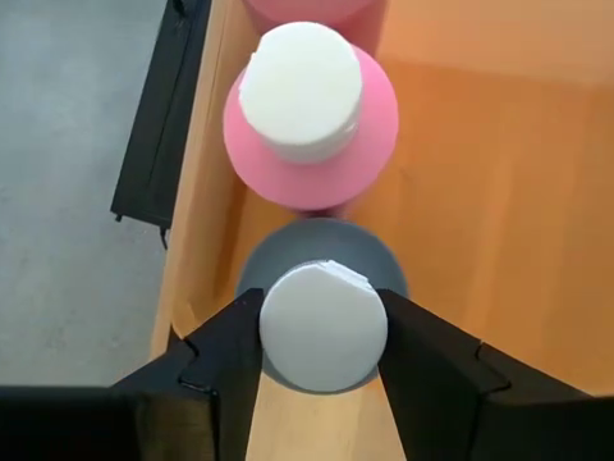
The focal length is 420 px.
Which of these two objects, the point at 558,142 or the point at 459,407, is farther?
the point at 558,142

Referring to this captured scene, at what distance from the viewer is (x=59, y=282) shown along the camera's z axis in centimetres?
114.5

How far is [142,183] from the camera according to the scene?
63.1cm

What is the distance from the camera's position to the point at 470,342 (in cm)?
7.7

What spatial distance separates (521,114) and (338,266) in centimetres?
19.8

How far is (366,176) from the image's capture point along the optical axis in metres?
0.107

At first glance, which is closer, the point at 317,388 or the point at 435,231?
the point at 317,388

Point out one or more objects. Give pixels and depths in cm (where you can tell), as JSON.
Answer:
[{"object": "translucent orange tray", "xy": [507, 192], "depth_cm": 23.8}, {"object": "grey bottle", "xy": [322, 256]}]

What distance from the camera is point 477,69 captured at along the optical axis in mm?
239

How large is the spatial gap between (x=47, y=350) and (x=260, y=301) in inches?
52.30

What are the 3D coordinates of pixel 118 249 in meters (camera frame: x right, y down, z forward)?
(-0.534, 0.053, 1.132)

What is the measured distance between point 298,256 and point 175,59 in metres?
0.625

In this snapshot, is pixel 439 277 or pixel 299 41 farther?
pixel 439 277

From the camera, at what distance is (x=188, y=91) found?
0.629 meters

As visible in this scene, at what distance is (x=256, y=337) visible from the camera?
85mm

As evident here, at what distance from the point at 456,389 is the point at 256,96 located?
0.064 meters

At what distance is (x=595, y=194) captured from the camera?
23.4 centimetres

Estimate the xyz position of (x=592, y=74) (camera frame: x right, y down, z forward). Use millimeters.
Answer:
(154, -84, 234)
